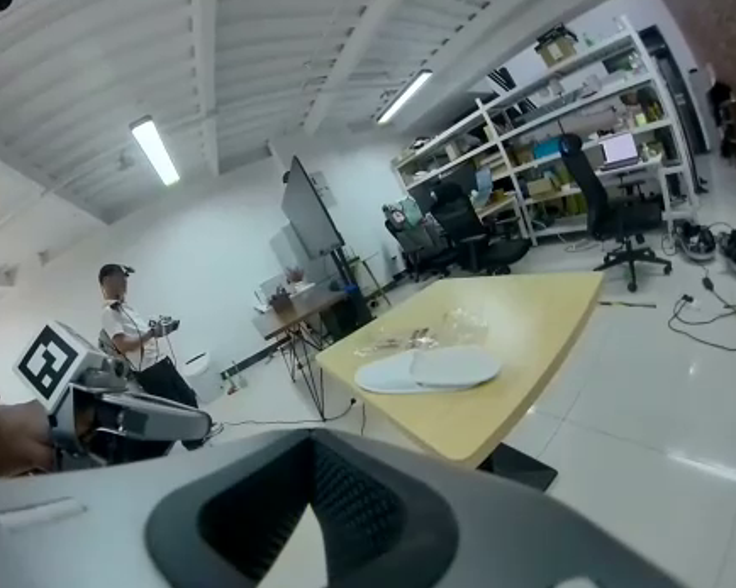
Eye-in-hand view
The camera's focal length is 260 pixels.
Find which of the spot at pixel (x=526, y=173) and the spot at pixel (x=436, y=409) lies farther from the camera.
the spot at pixel (x=526, y=173)

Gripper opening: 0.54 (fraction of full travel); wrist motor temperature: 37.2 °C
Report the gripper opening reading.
The gripper opening is 0.54 of full travel.

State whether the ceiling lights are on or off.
The ceiling lights are on.

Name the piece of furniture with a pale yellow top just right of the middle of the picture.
It is a table.

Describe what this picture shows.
A tilted wide-angle view of a bright workshop or office shows a light wooden table with flat white items on it, a person in a cap standing at the left holding a device, and office chairs and crowded shelves in the background.

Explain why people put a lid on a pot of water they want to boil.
A lid traps heat and steam, so the water boils faster.

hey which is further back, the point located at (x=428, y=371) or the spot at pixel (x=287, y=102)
the spot at pixel (x=287, y=102)

